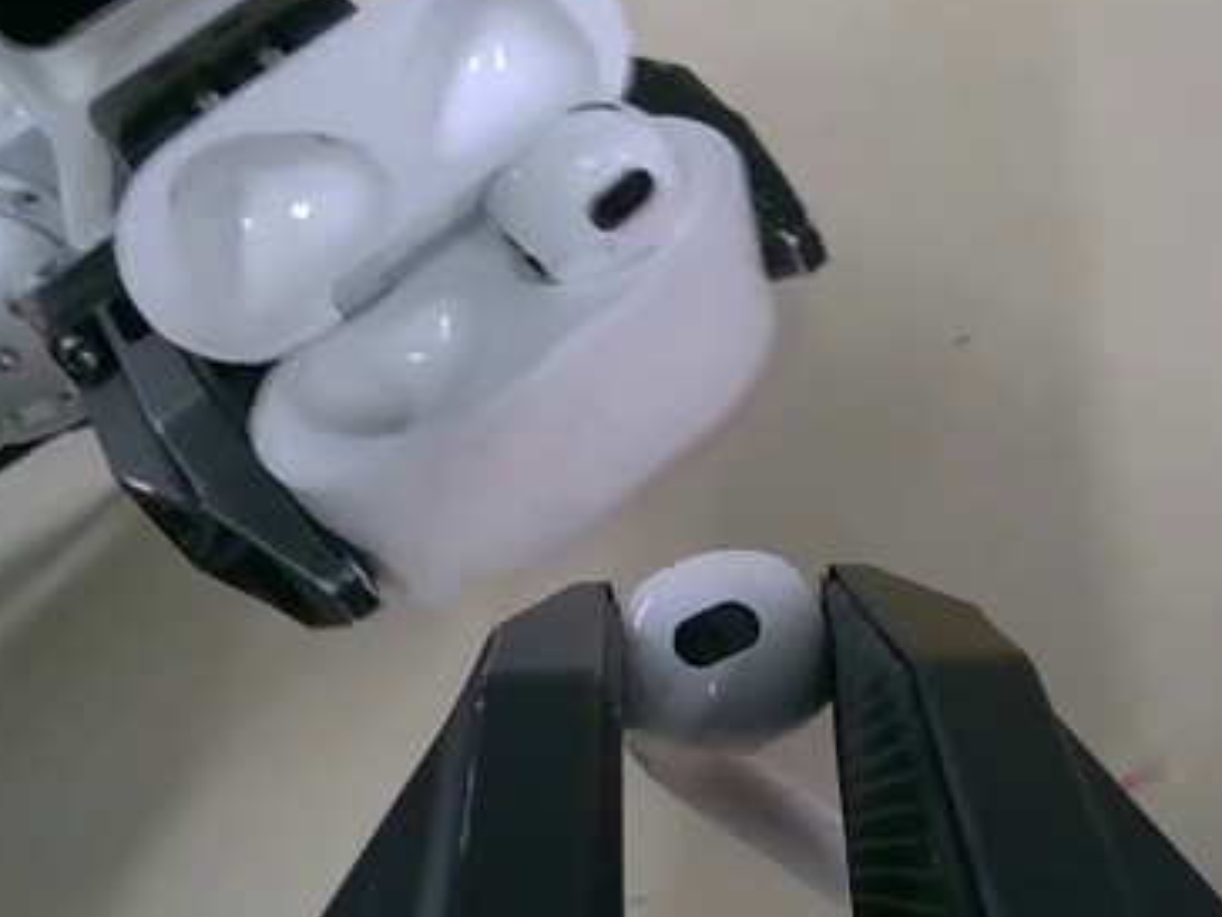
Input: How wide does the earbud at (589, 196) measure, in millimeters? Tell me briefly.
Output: The span of the earbud at (589, 196) from edge to edge is 17 mm.
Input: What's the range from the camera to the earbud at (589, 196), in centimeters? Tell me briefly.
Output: Measured from the camera, the earbud at (589, 196) is 12.4 cm away.
